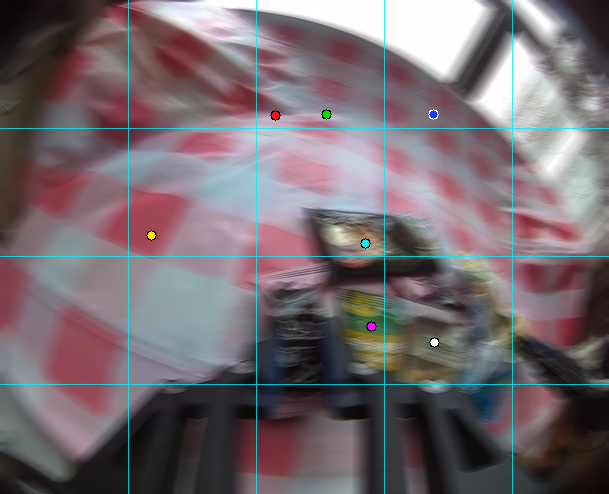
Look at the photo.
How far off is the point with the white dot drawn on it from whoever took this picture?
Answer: From the viewpoint of this photo, the point with the white dot drawn on it is 13.8 centimetres away.
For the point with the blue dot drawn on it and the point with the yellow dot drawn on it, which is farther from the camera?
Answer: Comparing the point with the blue dot drawn on it with the point with the yellow dot drawn on it, the object at greater depth is the point with the blue dot drawn on it.
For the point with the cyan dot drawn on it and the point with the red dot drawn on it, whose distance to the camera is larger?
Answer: Between the point with the red dot drawn on it and the point with the cyan dot drawn on it, the one that lies farther from the camera is the point with the red dot drawn on it.
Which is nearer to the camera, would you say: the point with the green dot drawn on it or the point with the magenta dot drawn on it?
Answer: Measured from the camera, the closer of the point with the green dot drawn on it and the point with the magenta dot drawn on it is the point with the magenta dot drawn on it.
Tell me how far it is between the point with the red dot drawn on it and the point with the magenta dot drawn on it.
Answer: Going straight from the point with the red dot drawn on it to the point with the magenta dot drawn on it covers 28.7 centimetres.
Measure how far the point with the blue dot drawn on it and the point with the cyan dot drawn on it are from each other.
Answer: A straight line from the point with the blue dot drawn on it to the point with the cyan dot drawn on it would be 37.1 centimetres long.
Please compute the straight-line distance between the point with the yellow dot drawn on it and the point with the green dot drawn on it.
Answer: Going straight from the point with the yellow dot drawn on it to the point with the green dot drawn on it covers 29.5 centimetres.
